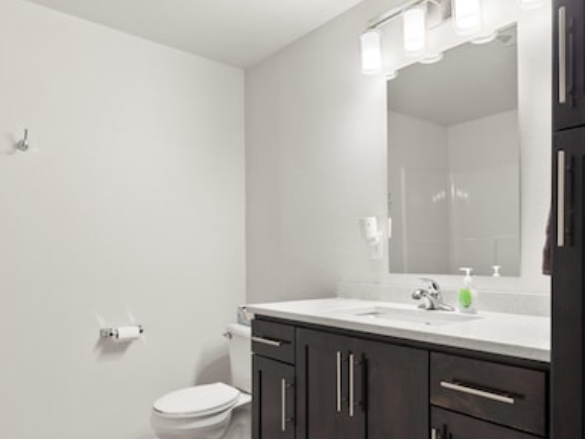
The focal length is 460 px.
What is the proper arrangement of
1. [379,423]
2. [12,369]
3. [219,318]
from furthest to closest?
1. [219,318]
2. [12,369]
3. [379,423]

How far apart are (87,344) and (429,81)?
2.30 meters

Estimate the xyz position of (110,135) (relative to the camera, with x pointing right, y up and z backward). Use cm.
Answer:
(-105, 48, -281)

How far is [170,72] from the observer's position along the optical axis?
3.06 meters

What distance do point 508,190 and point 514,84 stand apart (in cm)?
42

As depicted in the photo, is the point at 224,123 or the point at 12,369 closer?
the point at 12,369

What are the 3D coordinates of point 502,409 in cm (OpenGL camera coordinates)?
(54, -49, -111)

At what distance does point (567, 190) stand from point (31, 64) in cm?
264

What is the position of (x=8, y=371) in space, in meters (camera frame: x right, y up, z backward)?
(-1.44, -0.78, -2.43)

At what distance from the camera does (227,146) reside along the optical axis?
130 inches

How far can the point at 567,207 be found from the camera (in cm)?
99

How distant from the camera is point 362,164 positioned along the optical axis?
2448mm

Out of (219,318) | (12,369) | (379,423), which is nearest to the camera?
(379,423)

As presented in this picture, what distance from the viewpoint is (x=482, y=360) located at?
46.6 inches

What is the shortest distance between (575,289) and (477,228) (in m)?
0.96

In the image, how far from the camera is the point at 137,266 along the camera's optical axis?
286 centimetres

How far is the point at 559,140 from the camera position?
1021mm

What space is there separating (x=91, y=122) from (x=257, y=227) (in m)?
1.17

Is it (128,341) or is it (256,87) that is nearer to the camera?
(128,341)

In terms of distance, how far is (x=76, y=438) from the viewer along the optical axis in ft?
8.47

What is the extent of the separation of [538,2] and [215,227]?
2.26m

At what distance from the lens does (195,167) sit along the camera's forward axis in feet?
10.2
